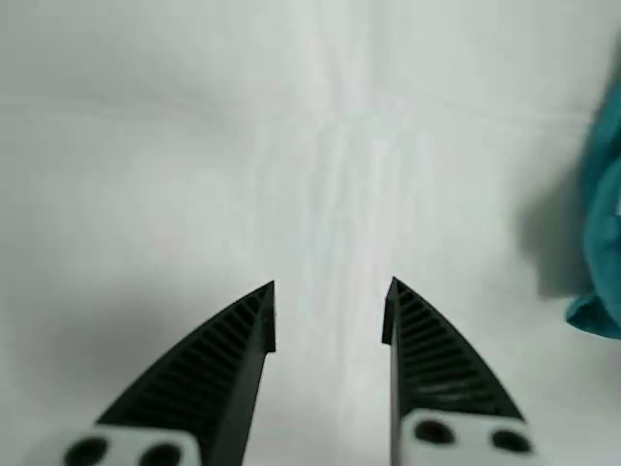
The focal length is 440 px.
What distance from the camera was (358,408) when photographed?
0.796 ft

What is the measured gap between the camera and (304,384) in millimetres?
239

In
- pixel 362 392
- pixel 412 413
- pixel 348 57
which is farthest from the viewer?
pixel 362 392

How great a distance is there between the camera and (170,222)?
213mm

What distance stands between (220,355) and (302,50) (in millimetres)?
138

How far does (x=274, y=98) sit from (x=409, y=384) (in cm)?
14.2

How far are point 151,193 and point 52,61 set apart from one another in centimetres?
7.0

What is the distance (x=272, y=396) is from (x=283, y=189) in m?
0.117

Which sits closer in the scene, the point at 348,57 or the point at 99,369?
the point at 348,57

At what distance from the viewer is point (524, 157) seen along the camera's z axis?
0.201 m

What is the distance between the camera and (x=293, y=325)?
0.748 feet

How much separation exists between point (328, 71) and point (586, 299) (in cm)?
16.5

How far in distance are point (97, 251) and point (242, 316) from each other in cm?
13.4

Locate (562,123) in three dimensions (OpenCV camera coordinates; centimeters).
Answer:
(11.2, -4.9, 19.6)

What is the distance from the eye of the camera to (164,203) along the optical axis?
21.0 cm

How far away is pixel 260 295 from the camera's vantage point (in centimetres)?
12.9

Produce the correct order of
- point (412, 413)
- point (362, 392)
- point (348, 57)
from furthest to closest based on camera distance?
point (362, 392), point (348, 57), point (412, 413)

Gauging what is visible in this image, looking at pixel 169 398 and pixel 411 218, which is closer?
pixel 169 398

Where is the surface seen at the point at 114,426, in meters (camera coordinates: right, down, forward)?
(-0.035, 0.035, 0.079)

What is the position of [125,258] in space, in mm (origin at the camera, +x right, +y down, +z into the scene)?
(-92, 13, 220)

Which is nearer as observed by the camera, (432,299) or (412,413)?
(412,413)

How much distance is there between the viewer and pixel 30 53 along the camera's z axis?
192 millimetres

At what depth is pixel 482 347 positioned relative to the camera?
22.9 centimetres
